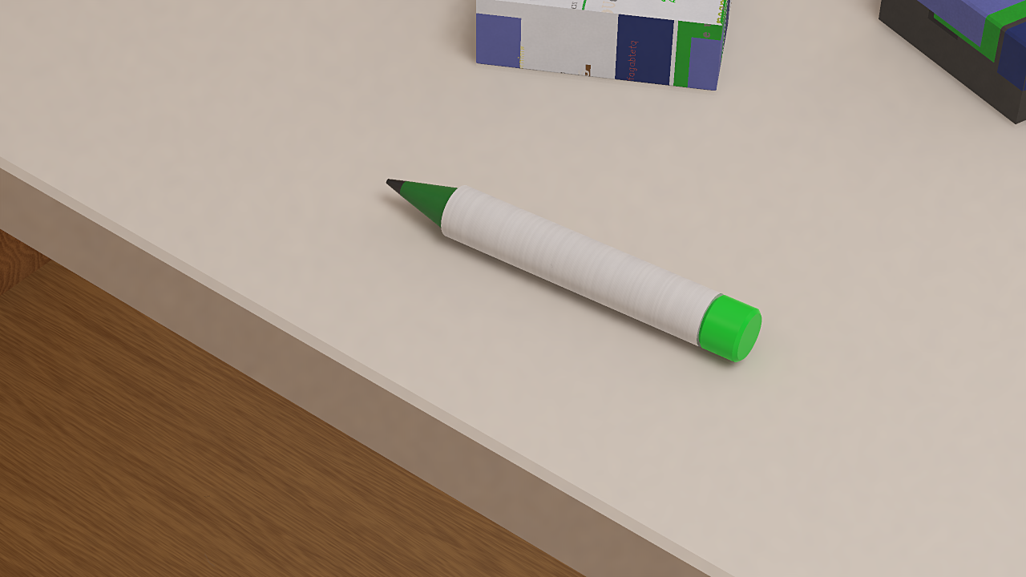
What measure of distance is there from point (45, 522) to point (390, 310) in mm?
893

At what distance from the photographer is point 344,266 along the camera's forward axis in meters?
0.603

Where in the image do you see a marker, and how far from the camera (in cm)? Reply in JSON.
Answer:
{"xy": [589, 268], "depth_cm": 58.4}

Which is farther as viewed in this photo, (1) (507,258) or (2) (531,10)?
(2) (531,10)

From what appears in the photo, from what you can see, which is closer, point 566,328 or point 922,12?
point 566,328

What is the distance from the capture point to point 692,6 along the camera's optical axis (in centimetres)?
65.3

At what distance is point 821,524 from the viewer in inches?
21.08

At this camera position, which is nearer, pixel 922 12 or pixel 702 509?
pixel 702 509

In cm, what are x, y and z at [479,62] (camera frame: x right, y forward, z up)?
(-1.0, 67.1, 6.9)

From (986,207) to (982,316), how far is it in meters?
0.046

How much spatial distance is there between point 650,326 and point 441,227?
0.065 metres

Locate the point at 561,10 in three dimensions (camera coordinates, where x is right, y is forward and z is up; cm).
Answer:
(1.4, 65.4, 8.2)

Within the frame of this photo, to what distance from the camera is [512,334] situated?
584mm

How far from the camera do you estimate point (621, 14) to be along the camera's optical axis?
651 mm

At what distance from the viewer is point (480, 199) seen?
23.67 inches

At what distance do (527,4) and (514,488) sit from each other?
0.543 ft

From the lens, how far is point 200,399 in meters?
1.514

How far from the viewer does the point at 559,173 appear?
2.080ft
